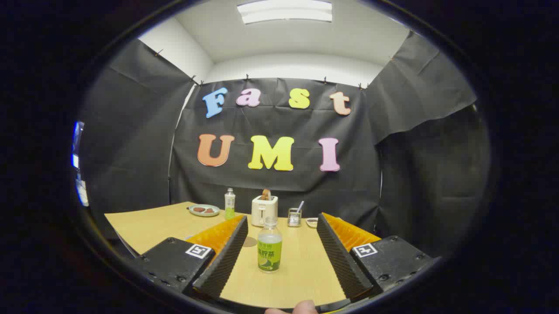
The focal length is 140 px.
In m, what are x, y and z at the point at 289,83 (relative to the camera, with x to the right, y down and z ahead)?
(0.061, -0.851, 1.175)

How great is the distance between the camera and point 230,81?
1231 mm

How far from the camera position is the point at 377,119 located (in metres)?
0.94

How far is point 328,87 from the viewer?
1.15 m

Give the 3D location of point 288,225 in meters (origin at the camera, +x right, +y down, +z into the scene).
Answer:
(0.029, 0.404, 0.682)

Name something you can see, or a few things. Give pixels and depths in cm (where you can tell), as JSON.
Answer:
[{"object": "pale round plate", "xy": [204, 210], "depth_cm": 71.6}, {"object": "white toaster", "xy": [264, 210], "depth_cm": 65.4}, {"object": "light wooden table", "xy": [148, 224]}, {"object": "small wire holder", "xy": [294, 217]}, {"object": "green label", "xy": [270, 247], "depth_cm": 24.8}, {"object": "flat round brownish disc", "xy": [250, 241], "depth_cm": 47.0}]

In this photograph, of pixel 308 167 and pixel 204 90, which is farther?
pixel 204 90

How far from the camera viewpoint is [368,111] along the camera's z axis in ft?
3.38

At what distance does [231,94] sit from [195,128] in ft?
1.70

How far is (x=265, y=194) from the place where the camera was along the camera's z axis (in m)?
0.78

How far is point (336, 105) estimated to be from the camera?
42.91 inches

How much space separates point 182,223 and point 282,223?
0.55 metres

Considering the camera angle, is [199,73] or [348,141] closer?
[348,141]

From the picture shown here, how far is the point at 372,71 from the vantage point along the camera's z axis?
129.0 cm

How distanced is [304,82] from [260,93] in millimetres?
449

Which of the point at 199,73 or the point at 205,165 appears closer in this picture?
the point at 205,165

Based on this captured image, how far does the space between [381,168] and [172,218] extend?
143.5 cm

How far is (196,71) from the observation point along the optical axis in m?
1.22
